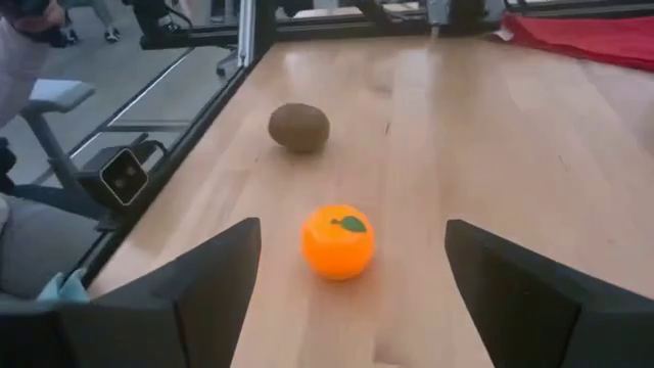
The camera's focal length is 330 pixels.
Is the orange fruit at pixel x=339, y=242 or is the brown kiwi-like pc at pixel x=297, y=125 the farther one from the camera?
the brown kiwi-like pc
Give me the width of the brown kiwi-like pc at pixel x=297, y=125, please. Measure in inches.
2.6in
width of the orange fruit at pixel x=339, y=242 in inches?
2.0in
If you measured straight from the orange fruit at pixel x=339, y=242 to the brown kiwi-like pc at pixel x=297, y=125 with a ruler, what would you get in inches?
6.3in
